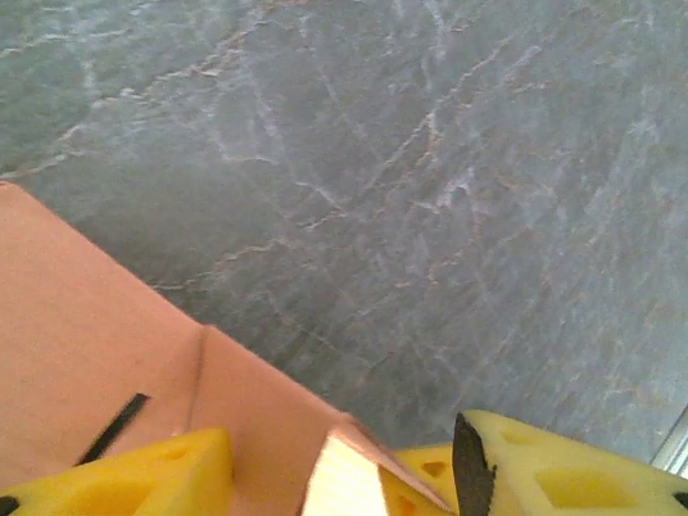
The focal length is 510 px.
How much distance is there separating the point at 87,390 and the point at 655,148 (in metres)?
0.352

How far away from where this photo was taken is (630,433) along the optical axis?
0.404 meters

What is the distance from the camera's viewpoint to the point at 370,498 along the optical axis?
0.642ft

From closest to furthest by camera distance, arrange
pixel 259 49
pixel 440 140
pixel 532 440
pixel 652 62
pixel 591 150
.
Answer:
pixel 532 440 < pixel 259 49 < pixel 440 140 < pixel 591 150 < pixel 652 62

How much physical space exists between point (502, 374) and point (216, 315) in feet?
0.541

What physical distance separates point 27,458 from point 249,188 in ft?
0.268

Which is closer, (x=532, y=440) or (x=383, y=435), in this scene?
(x=532, y=440)

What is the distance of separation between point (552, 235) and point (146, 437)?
21.7 cm

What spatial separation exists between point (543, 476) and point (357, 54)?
129mm

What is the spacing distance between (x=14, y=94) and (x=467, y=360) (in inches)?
7.71

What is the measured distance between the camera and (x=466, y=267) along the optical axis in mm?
216

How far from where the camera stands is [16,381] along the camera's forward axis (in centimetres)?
9.2

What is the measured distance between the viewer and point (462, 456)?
0.288ft

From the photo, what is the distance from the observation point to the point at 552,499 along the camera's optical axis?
7.1 centimetres

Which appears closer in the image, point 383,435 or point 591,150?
point 383,435

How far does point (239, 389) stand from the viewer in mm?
98

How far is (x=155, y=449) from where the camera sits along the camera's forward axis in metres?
0.079

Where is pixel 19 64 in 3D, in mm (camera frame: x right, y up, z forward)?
(-67, 40, 101)

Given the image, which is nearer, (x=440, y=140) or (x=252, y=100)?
(x=252, y=100)

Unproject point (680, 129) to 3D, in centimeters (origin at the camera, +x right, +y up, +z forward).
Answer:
(23.4, 9.0, 35.0)

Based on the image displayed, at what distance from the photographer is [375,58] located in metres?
0.161

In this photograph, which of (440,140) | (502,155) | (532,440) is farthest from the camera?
(502,155)

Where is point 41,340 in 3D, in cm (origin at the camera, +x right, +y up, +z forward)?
(-5.6, -1.5, 9.3)
